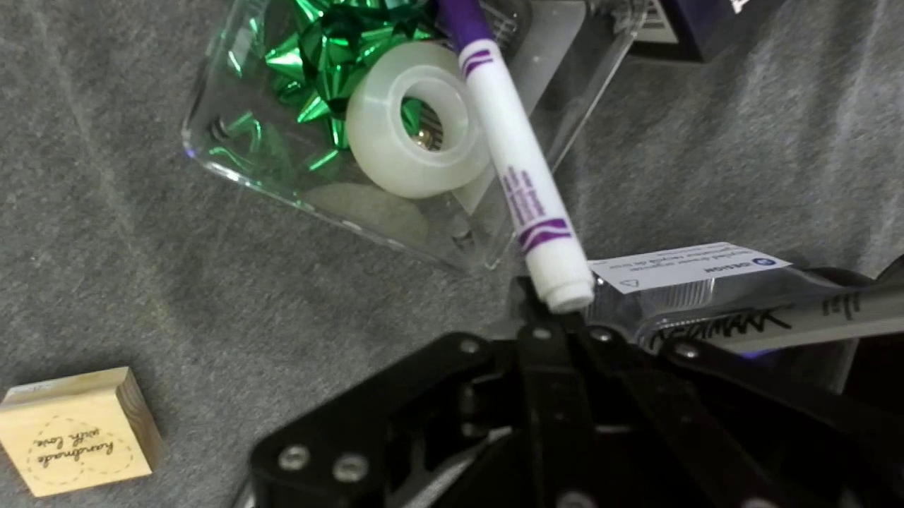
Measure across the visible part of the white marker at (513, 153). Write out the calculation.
Real span: about 1.5 cm
Edge pixels: (492, 161), (538, 144)
Apparent span = sqrt((538 - 492)^2 + (161 - 144)^2) = 49 px
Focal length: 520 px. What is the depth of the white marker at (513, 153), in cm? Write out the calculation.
Depth = focal length * real span / apparent span = 520 * 1.5 / 49 = 15.9 cm
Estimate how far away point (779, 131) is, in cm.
25.9
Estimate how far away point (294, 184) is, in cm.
22.4
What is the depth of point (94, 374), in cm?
23.8
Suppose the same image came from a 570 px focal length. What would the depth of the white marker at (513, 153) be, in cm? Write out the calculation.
Depth = focal length * real span / apparent span = 570 * 1.5 / 49 = 17.4 cm
